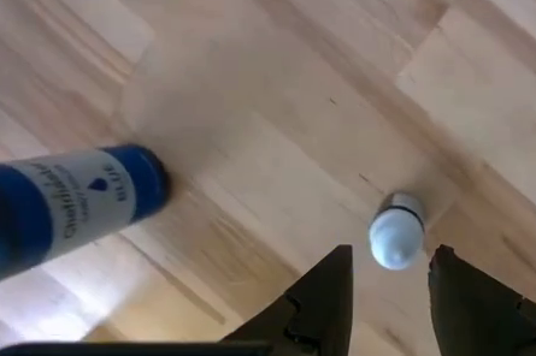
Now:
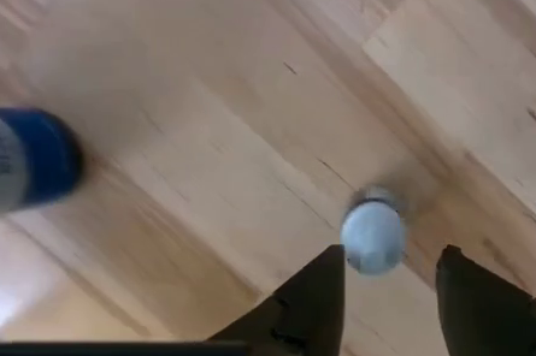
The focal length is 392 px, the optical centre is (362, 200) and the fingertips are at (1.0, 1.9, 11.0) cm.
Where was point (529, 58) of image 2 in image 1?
out of view
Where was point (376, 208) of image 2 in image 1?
[397, 214]
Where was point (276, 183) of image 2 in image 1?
[322, 194]
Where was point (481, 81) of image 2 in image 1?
[494, 102]
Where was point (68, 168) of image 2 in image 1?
[159, 190]
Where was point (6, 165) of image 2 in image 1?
[122, 194]
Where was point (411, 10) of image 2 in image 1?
[432, 46]
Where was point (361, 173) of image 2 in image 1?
[391, 183]
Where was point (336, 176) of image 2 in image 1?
[372, 186]
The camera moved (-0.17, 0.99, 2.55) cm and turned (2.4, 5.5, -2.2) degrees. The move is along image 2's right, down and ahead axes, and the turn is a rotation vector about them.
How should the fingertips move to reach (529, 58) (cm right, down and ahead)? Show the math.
In image 1: out of view, so can't triangulate
Depth by eye ≈ 12.4 cm
Right of the camera = (x − centre x) × depth ÷ focal length = (529 − 362) × 12.4 ÷ 392 = 5.3 cm
Down from the camera = (y − centre y) × depth ÷ focal length = (58 − 200) × 12.4 ÷ 392 = -4.5 cm
Offset = (right, down, depth) − fingertips = (5.3, -4.5, 12.4) − (1.0, 1.9, 11.0) = (4.3, -6.4, 1.4) cm
Between the fingers? no
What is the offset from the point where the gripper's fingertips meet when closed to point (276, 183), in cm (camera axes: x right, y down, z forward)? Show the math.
In image 1: (322, 194)
Lens distortion: small
Corrected for the turn = (322, 194) rotated by (-2.4, -5.5, 2.2) degrees = (283, 208)
Shift in y = 208 − 183 = 25 px
Pixels from centre = 208 − 200 = 8 px
Depth = (focal length × move down − pixels from centre × move ahead) ÷ shift = (392 × 0.99 − 8 × 2.55) ÷ 25 = (388.08 − 20.4) ÷ 25 = 367.68 ÷ 25 = 14.7 cm
Right of the camera = (x − centre x) × depth ÷ focal length = (276 − 362) × 14.7 ÷ 392 = -3.2 cm
Down from the camera = (y − centre y) × depth ÷ focal length = (183 − 200) × 14.7 ÷ 392 = -0.6 cm
Offset = (right, down, depth) − fingertips = (-3.2, -0.6, 14.7) − (1.0, 1.9, 11.0) = (-4.2, -2.5, 3.7) cm
Between the fingers? no
